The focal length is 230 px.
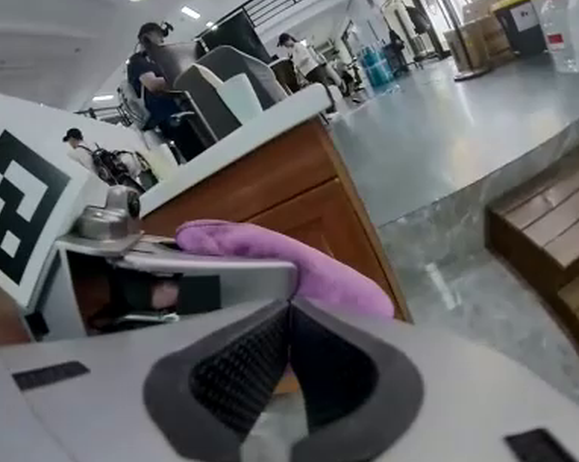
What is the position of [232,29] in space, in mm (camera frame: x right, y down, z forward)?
(-398, -1343, 1162)

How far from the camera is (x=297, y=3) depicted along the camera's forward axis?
385.0cm

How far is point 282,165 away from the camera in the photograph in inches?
9.91

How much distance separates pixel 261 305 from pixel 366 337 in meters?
0.047

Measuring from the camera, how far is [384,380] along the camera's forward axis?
55 mm

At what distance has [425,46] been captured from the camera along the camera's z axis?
307.2 cm

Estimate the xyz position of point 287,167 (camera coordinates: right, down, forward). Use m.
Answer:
(-0.003, -0.072, 0.252)

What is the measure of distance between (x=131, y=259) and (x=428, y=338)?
0.122 m

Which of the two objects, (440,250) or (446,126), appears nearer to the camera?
(440,250)

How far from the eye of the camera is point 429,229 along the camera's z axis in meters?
0.733

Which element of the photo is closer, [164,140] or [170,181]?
[170,181]

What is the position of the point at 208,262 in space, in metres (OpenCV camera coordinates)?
(-0.041, 0.017, 0.115)

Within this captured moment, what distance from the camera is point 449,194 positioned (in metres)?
0.659

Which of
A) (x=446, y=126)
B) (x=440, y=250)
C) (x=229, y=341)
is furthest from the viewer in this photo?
(x=446, y=126)

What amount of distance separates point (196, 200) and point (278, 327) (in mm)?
234

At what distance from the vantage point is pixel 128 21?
132.19 inches

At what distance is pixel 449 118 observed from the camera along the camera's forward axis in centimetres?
108.8

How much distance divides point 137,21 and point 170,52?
5.374 meters

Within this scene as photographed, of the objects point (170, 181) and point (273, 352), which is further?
point (170, 181)

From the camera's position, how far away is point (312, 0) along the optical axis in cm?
377.7

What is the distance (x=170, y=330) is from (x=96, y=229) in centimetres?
5.8

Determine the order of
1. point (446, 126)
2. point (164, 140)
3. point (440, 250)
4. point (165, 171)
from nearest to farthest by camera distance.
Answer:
point (165, 171) < point (440, 250) < point (446, 126) < point (164, 140)

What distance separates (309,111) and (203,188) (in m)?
0.162
